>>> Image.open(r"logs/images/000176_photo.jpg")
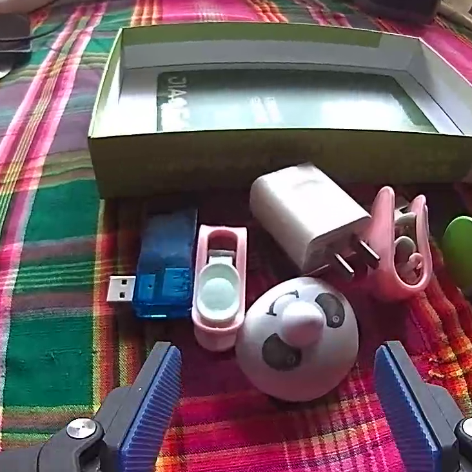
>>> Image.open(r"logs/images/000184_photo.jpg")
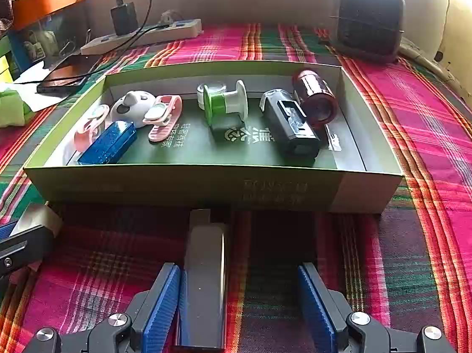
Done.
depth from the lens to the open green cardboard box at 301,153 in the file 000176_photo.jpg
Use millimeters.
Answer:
179 mm
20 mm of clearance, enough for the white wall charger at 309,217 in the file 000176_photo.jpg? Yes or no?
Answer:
no
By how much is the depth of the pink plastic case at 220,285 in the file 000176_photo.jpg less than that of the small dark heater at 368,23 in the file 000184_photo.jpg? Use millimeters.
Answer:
148 mm
